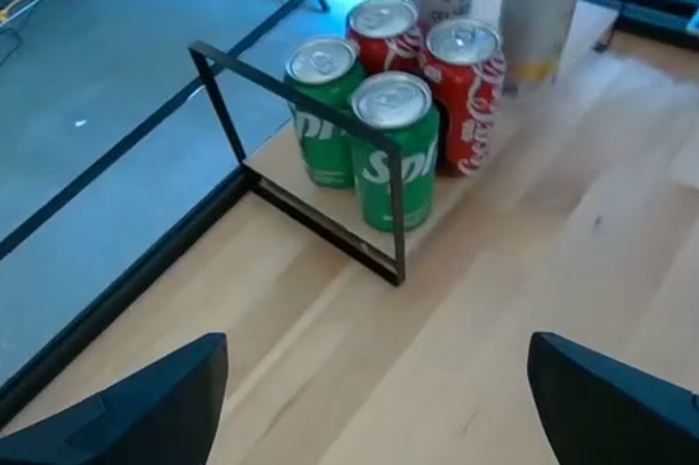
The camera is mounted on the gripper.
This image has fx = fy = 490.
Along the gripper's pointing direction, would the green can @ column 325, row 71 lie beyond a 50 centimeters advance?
no
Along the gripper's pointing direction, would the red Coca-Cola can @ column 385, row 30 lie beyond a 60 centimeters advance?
no
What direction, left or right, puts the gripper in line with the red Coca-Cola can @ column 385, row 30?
right
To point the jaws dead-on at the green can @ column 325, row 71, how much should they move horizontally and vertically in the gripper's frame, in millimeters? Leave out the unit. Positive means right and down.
-13, -69
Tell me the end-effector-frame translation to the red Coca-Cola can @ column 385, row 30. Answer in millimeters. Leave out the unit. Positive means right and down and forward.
33, -99, 317
